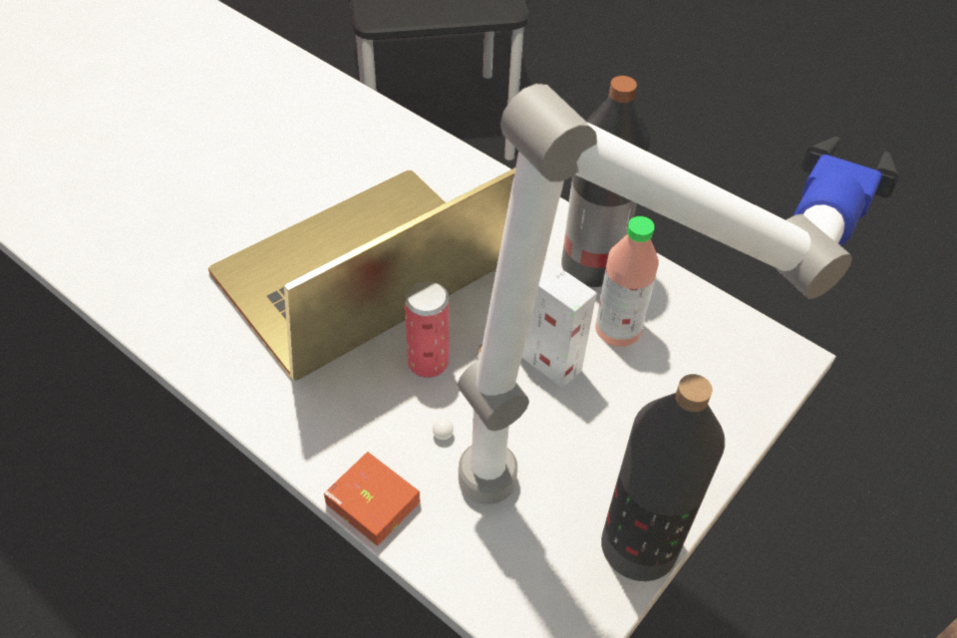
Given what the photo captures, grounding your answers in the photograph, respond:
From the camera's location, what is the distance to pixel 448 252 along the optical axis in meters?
1.20

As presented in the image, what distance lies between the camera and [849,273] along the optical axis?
2.47m

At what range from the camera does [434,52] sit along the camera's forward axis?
9.920 ft

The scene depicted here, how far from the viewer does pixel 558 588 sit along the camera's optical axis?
104.5 centimetres

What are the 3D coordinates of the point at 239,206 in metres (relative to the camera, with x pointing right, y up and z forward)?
(-0.352, 0.165, 1.404)

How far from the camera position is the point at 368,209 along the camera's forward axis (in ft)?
4.56

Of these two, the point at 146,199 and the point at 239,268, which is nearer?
the point at 239,268

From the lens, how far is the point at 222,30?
1.68 meters

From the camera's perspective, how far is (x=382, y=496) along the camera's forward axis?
1079 mm

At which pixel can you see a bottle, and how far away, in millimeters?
(663, 480), 886 millimeters

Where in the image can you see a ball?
[443,429]

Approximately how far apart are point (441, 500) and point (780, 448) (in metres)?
1.25

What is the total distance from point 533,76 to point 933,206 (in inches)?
48.01

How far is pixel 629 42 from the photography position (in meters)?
3.09

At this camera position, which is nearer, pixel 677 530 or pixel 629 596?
pixel 677 530

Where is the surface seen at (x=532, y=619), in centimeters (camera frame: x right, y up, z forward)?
(5.8, -32.3, 102.2)

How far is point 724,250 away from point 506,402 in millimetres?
1694

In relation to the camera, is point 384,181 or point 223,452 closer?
point 384,181

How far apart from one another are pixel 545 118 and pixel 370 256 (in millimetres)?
406
